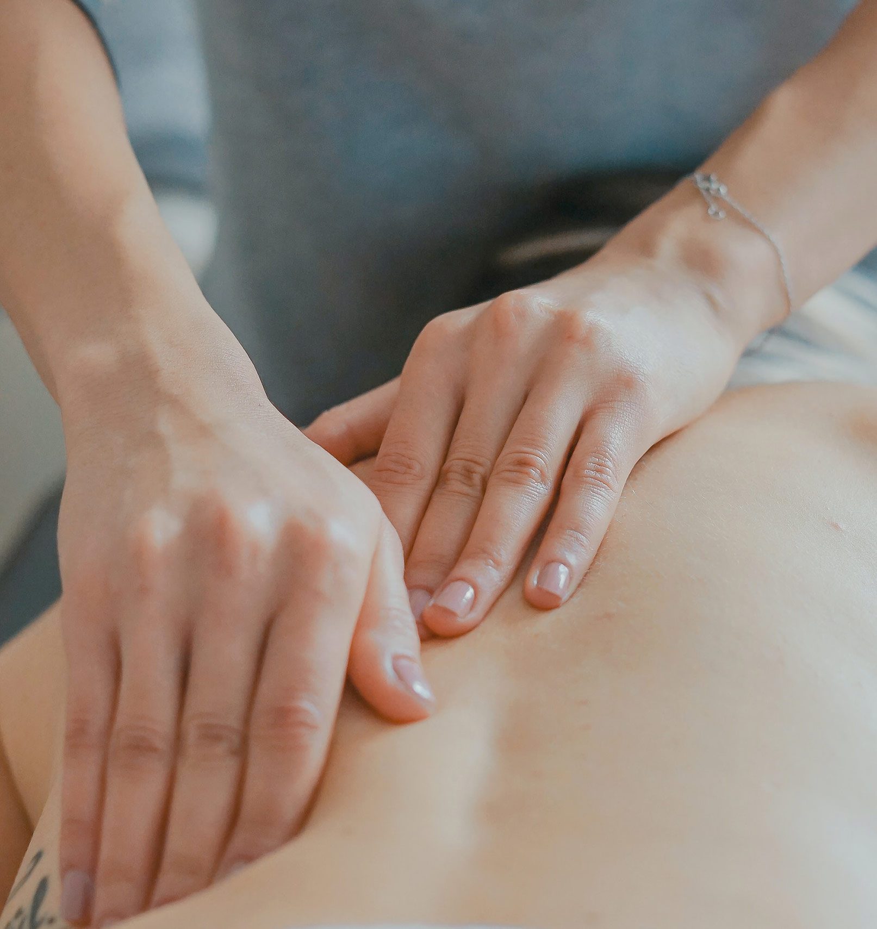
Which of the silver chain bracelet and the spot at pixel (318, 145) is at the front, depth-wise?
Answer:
The silver chain bracelet.
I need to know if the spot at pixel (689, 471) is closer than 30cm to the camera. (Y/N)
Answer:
N.
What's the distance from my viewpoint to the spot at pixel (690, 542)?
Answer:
32.5cm.
